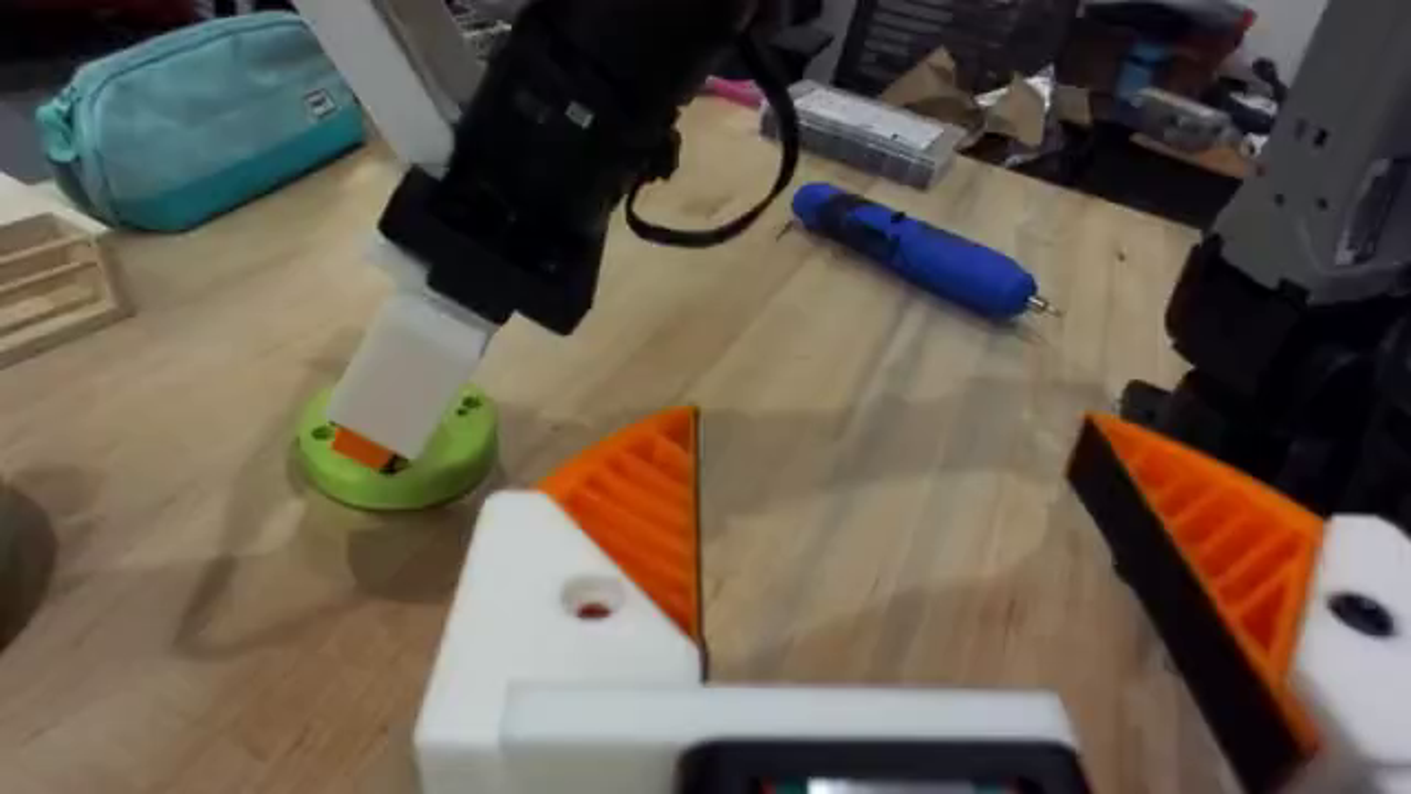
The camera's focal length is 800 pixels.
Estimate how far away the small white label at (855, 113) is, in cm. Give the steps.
Real span ≈ 14.7 cm
Edge pixels: (804, 97), (935, 138)
Span in the image = √((935 - 804)² + (138 - 97)²) = 137 px
Depth = focal length · real span / span in the image = 800 · 14.7 / 137 = 85.8 cm
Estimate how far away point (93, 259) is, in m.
0.42
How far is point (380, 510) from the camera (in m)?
0.36
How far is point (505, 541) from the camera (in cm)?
16.4
